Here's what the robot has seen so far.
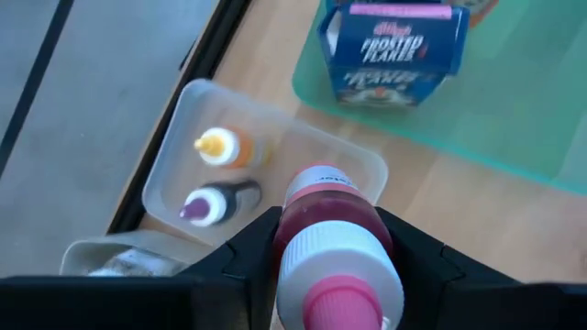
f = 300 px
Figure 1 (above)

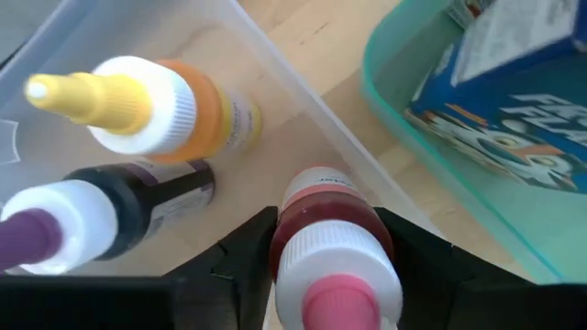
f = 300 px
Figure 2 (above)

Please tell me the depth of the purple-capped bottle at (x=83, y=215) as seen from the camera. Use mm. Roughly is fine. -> around 88 millimeters
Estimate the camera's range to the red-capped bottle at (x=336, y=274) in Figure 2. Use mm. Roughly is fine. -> around 61 millimeters
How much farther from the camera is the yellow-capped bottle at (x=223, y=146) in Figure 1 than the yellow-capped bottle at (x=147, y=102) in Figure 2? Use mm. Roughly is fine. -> 135 millimeters
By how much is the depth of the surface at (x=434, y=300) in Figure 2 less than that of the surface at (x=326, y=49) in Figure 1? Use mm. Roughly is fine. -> 110 millimeters
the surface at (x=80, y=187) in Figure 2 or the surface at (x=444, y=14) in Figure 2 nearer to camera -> the surface at (x=80, y=187) in Figure 2
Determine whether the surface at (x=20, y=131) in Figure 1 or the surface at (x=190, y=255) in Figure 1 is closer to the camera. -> the surface at (x=190, y=255) in Figure 1
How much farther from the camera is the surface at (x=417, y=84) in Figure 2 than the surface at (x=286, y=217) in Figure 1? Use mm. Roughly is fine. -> 85 millimeters
